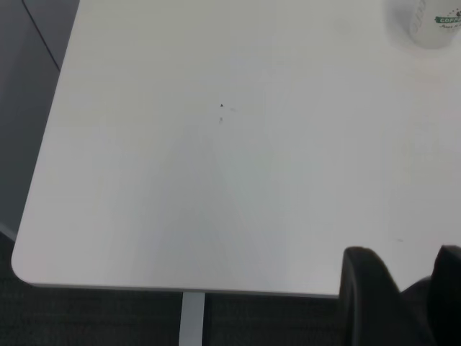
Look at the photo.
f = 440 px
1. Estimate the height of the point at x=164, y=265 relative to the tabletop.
0.0 centimetres
